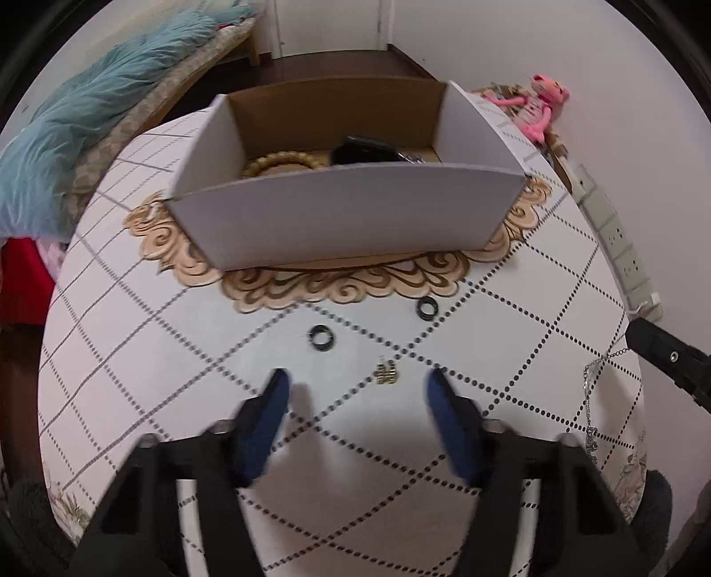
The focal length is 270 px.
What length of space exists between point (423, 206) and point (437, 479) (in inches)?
5.54

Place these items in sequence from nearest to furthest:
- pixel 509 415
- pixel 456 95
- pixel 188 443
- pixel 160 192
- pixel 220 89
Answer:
pixel 188 443 → pixel 509 415 → pixel 456 95 → pixel 160 192 → pixel 220 89

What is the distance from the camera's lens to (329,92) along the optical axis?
159 millimetres

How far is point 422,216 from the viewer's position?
13.3cm

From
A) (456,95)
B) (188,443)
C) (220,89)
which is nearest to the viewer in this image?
(188,443)

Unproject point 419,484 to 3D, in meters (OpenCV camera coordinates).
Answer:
(0.032, 0.094, 0.115)

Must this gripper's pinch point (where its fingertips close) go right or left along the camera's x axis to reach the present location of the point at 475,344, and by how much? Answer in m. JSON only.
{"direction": "right", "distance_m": 0.068}

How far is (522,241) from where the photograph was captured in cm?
17.7

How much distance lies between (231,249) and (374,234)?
0.08m

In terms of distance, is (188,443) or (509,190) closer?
(188,443)

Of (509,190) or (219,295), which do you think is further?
(219,295)

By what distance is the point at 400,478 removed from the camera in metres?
0.12

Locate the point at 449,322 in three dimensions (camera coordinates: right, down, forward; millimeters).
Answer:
(53, 12, 151)

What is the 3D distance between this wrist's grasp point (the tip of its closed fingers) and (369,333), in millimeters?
25

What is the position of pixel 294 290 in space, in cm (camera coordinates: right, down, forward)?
(-3.7, -0.6, 15.7)

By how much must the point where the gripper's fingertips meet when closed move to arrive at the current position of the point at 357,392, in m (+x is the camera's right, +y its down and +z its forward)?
(0.000, 0.012, 0.004)

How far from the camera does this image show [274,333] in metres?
0.15

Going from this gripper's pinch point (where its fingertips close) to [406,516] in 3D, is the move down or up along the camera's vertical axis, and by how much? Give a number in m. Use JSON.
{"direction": "down", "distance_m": 0.077}

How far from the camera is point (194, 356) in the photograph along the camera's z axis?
13.9 centimetres

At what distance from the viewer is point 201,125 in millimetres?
122

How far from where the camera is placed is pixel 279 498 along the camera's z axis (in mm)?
110

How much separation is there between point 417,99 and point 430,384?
204mm

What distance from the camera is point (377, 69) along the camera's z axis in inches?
51.43

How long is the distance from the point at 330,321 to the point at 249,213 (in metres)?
0.07

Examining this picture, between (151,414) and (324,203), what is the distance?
161 mm

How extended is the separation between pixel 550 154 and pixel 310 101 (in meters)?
0.75

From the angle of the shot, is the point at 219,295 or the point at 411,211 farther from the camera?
the point at 219,295
